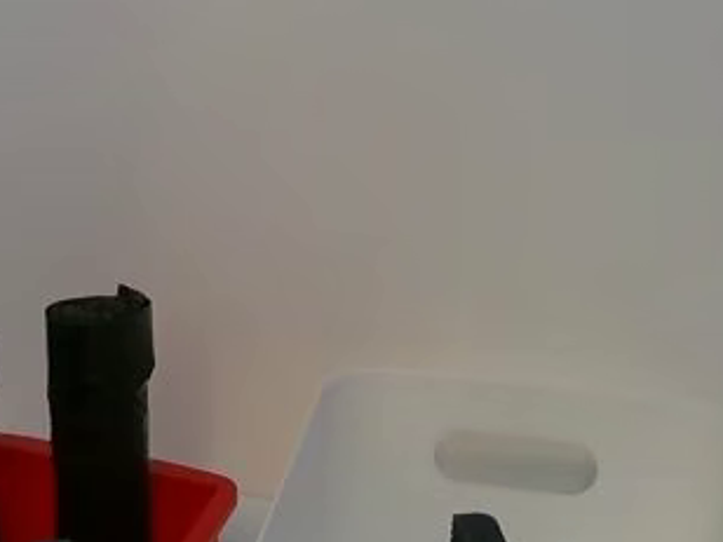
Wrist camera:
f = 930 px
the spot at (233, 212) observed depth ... 51.7 cm
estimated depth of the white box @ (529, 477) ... 49.2 cm
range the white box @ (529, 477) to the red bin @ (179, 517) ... 18.0 cm
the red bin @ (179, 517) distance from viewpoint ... 45.2 cm
